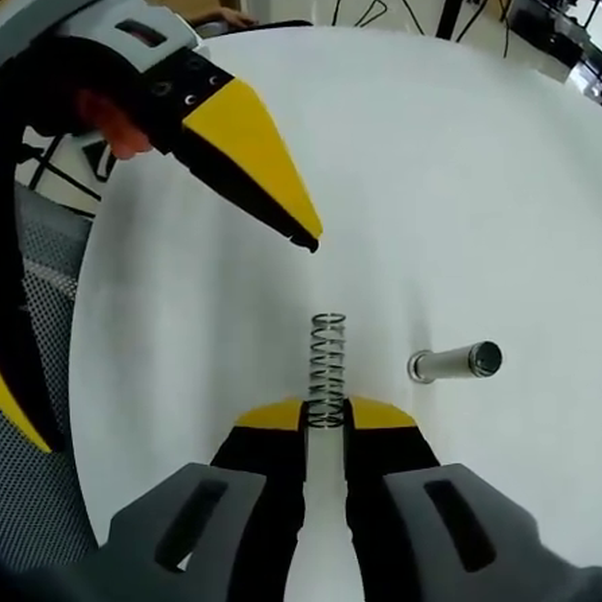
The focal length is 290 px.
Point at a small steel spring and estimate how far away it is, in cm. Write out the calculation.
Location: (326, 396)
Endpoints: (310, 370), (344, 370)
Span in the image = 344 - 310 = 34 px
Actual span ≈ 1.5 cm
Depth = focal length · actual span / span in the image = 290 · 1.5 / 34 = 12.8 cm
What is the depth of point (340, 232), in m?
0.15
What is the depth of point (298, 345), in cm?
13.2
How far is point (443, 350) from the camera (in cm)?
13.1
